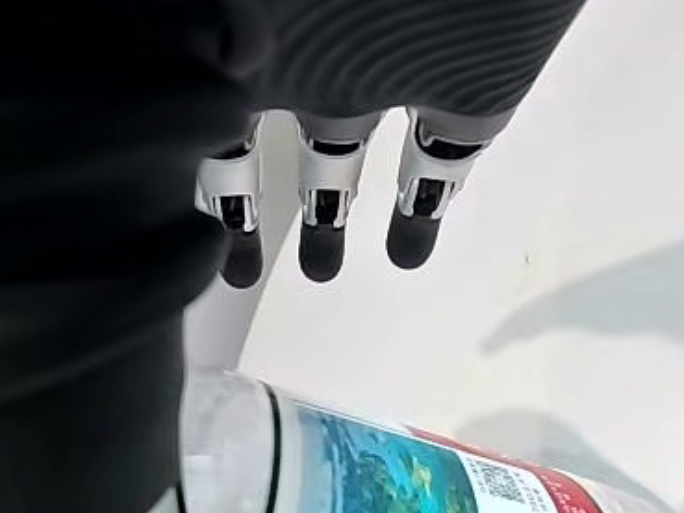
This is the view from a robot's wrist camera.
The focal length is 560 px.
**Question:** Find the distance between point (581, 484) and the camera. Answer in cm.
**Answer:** 15.5

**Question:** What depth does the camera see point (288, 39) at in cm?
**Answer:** 6.6

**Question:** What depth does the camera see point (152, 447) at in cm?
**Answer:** 6.0

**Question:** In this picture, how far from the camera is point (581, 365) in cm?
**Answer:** 20.5

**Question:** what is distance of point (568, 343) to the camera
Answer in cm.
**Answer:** 21.2

